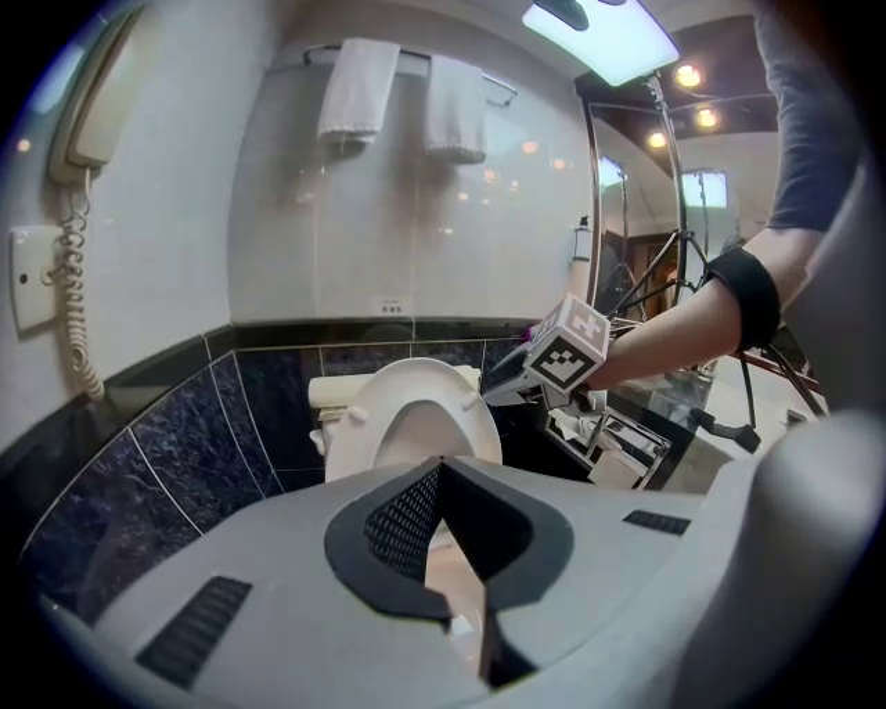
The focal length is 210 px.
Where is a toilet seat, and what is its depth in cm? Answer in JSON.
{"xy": [420, 398], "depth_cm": 35.2}
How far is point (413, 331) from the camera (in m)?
0.543
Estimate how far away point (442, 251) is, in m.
0.508
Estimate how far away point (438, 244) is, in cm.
49.9
